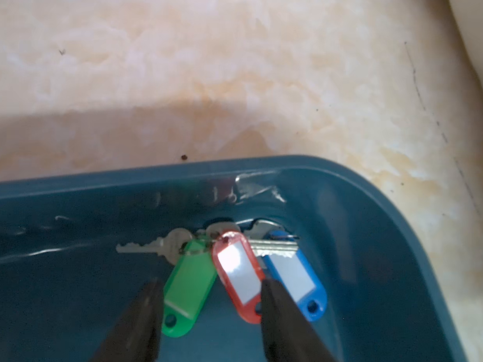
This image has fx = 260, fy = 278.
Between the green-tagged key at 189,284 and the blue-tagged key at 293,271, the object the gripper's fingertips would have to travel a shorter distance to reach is the green-tagged key.
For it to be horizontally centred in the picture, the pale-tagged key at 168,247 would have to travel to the right.
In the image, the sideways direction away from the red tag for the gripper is left.
